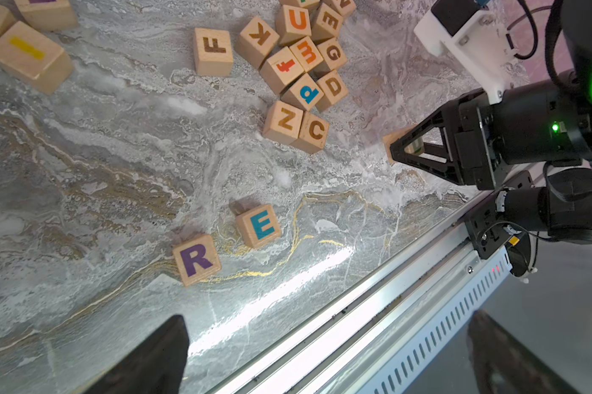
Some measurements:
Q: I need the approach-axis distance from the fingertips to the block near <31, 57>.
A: around 14.4 centimeters
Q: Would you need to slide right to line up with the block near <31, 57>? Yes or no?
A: no
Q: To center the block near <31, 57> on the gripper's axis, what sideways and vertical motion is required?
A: 20.5 centimeters left, then 6.2 centimeters up
